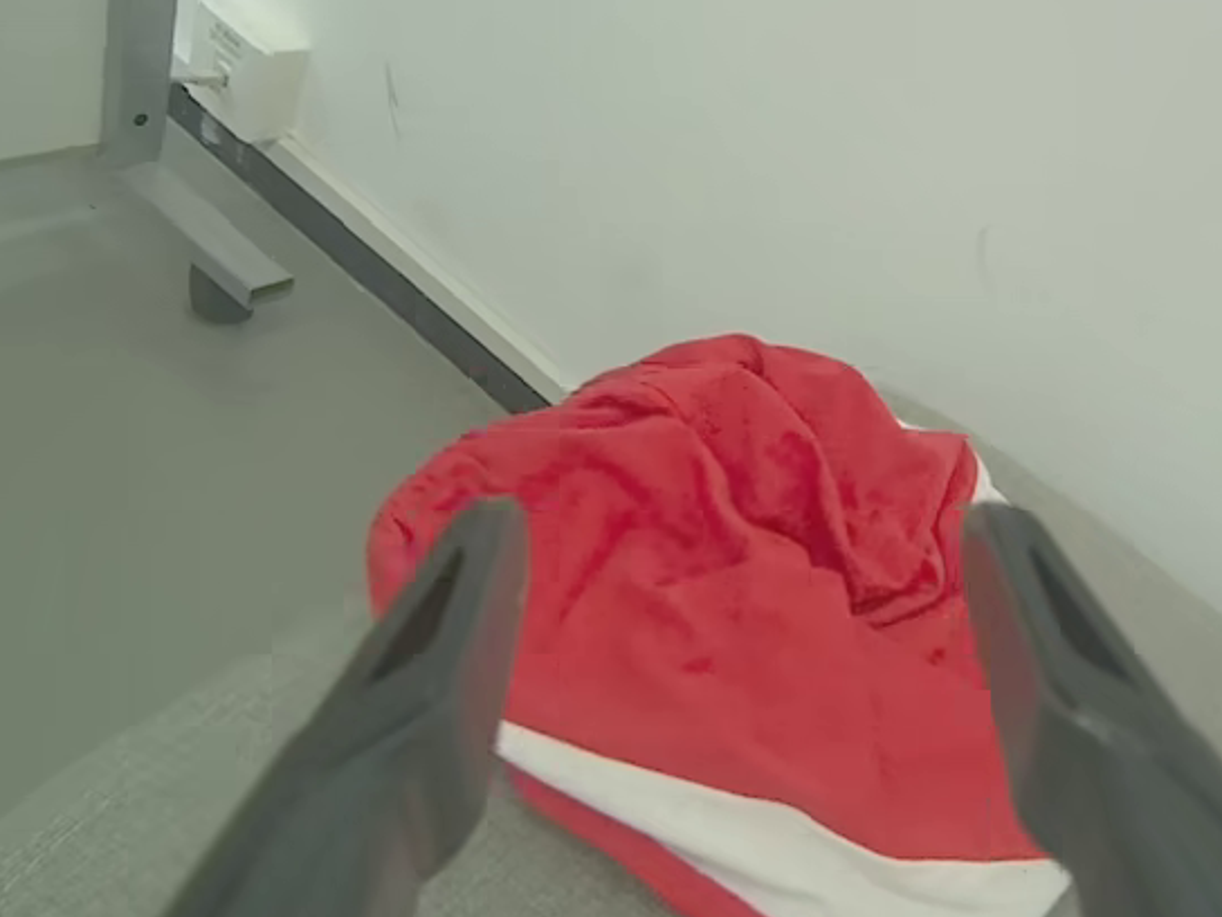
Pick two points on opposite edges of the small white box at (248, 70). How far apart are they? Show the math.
Real span ≈ 11.3 cm
Endpoints: (243, 139), (254, 0)
Span in pixels = √((254 − 243)² + (139 − 0)²) = 139 px
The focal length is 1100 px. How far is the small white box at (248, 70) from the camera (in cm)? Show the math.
Distance = focal length × real span ÷ span in pixels = 1100 × 11.3 ÷ 139 = 89.4 cm
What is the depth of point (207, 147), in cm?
93.9
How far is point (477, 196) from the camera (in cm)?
85.1
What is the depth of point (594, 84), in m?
0.761
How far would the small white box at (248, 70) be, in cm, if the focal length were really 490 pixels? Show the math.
Distance = focal length × real span ÷ span in pixels = 490 × 11.3 ÷ 139 = 39.8 cm
